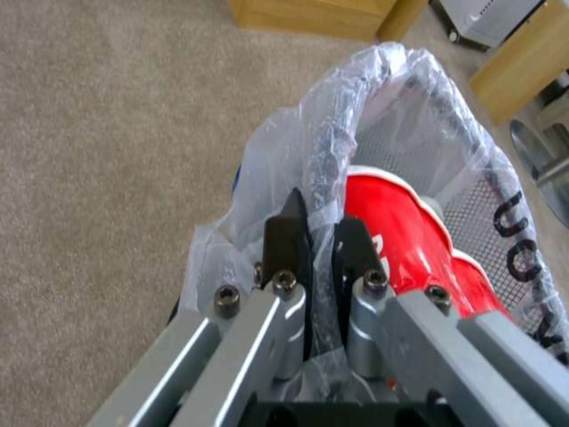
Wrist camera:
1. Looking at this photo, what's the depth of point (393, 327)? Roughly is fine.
It's about 8cm away.
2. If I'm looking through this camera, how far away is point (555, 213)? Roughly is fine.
131cm or so.
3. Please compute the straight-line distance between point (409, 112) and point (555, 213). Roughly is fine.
Roughly 160cm.
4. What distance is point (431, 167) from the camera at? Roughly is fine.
Point (431, 167) sits about 21cm away.
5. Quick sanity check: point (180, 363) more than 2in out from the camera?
yep
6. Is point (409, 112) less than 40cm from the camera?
yep
